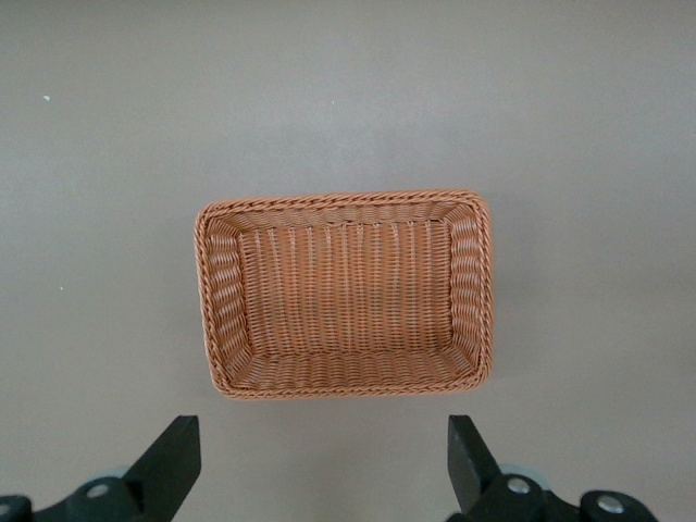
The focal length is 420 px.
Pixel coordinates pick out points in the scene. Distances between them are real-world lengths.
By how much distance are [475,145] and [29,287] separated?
2.009 feet

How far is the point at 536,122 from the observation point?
0.522 m

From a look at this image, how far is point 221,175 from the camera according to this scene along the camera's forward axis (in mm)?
535

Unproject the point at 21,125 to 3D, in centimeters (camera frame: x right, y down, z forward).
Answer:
(-41.7, -17.7, 52.7)

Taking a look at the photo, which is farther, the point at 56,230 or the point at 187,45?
the point at 56,230

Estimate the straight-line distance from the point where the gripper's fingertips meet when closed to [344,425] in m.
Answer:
0.441

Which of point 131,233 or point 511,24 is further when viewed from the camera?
point 131,233

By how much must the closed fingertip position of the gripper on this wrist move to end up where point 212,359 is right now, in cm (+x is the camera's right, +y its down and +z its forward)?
(-15.6, 5.0, 33.8)

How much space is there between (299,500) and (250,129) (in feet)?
1.668

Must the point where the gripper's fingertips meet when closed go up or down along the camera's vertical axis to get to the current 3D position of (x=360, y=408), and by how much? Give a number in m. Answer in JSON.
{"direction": "down", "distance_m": 0.132}

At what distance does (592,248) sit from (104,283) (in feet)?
2.104

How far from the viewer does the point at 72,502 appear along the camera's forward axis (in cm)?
9.9

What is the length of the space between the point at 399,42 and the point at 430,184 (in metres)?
0.175

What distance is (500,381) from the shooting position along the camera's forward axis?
0.570 metres

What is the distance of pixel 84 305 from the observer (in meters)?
0.559

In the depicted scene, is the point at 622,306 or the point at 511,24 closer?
the point at 511,24

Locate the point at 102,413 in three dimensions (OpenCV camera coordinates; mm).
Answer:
(-345, 206, 580)

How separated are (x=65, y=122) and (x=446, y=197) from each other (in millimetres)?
482

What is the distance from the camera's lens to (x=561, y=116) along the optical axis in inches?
20.52

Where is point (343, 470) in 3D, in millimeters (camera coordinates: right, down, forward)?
(-12, 284, 583)

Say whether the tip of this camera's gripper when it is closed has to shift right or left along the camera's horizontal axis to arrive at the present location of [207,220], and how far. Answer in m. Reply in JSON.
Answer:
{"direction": "left", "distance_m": 0.155}

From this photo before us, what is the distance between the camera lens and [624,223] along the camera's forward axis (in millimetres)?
539

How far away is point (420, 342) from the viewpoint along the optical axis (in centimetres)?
56.0

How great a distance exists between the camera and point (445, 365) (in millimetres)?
529

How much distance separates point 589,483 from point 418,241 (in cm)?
42.2
